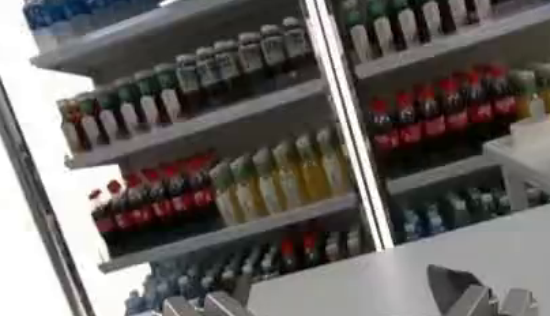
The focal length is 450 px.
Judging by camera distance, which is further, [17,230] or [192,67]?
[17,230]

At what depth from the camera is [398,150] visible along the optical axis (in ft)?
4.402

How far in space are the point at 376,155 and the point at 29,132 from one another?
71.34 inches

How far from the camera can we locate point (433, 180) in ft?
4.224

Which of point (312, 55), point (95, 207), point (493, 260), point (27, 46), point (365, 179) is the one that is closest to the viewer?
point (493, 260)

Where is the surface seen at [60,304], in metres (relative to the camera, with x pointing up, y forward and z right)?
(-0.757, 2.418, -1.095)

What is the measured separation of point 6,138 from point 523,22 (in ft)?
7.453

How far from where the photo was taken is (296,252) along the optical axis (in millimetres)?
1435

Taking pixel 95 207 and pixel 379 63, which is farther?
pixel 95 207

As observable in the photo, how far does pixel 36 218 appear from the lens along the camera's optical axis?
2.328 metres

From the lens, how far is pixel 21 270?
243.7 cm

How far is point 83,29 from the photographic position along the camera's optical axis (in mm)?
1589

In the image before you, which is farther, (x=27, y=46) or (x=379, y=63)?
(x=27, y=46)

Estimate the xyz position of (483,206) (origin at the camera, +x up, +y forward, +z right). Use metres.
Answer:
(-0.143, 1.271, 0.623)

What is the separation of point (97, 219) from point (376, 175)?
37.08 inches

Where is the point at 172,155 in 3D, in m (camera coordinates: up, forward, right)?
(0.005, 1.834, -0.395)

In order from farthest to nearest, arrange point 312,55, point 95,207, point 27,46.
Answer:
point 27,46, point 95,207, point 312,55

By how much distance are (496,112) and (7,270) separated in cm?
244.8

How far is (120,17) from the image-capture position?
156.1 cm

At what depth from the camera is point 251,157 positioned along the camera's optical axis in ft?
4.892

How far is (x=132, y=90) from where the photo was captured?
1.537m

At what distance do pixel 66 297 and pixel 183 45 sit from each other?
1.450 m

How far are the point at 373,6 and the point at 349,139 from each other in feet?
1.404
